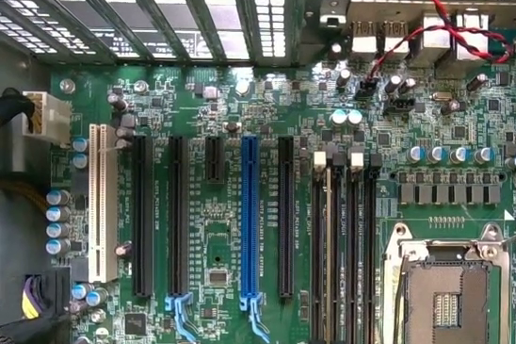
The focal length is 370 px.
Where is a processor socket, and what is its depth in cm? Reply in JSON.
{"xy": [447, 307], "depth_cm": 22.0}
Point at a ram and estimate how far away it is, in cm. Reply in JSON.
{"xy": [328, 265], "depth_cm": 21.3}
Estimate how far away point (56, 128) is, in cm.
19.9
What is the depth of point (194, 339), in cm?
20.1
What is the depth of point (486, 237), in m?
0.222
